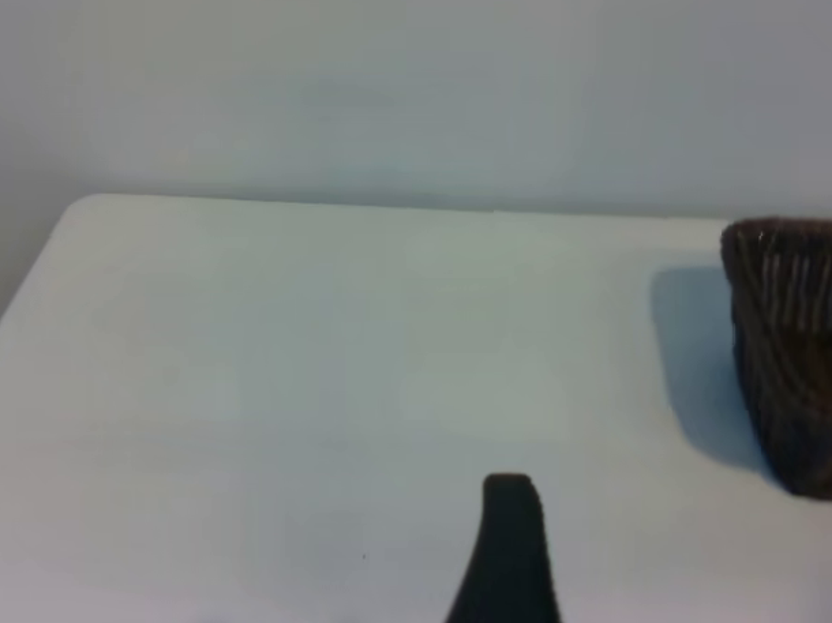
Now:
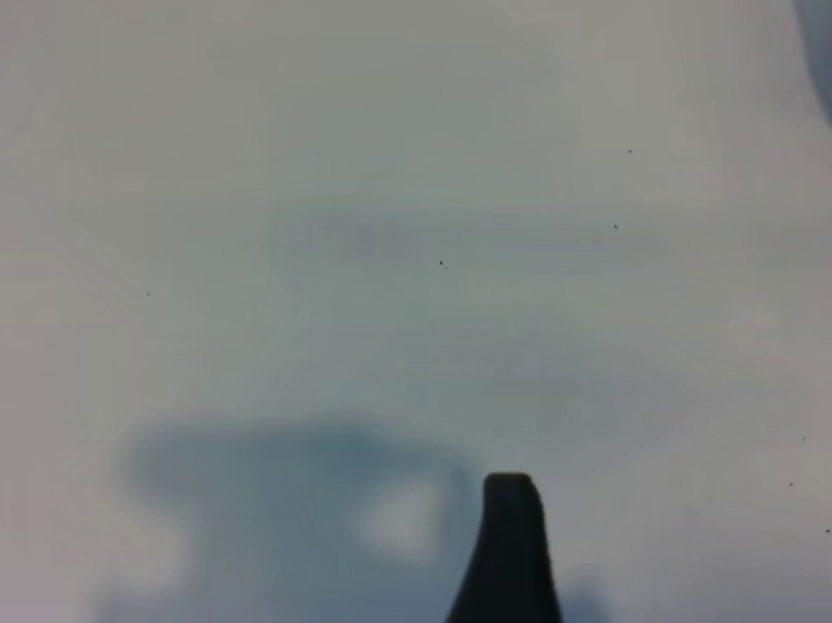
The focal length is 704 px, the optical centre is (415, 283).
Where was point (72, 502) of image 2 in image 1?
out of view
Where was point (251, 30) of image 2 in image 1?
[221, 307]
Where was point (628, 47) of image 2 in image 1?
[518, 334]
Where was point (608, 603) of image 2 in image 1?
out of view
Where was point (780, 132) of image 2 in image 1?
[633, 411]
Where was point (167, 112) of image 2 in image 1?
[144, 375]
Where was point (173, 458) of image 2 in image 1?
out of view
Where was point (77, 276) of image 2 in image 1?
[51, 522]
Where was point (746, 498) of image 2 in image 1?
out of view
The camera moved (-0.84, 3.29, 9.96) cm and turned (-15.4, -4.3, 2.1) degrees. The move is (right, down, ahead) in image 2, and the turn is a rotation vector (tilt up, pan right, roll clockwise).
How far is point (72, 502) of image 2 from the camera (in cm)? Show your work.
In image 1: out of view, so can't triangulate
Depth ≈ 29.2 cm
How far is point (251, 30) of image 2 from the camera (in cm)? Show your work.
In image 1: (221, 307)
Lens distortion: small
With the camera's turn undone = (221, 307) rotated by (15.4, 4.3, -2.1) degrees = (270, 122)
Shift in y = 122 - 30 = 92 px
Pixels from centre = 122 - 283 = -161 px
Depth = (focal length * move down - pixels from centre * move ahead) / shift = (704 * 3.29 - (-161) * 9.96) / 92 = (2316.16 - (-1603.56)) / 92 = 3919.72 / 92 = 42.6 cm
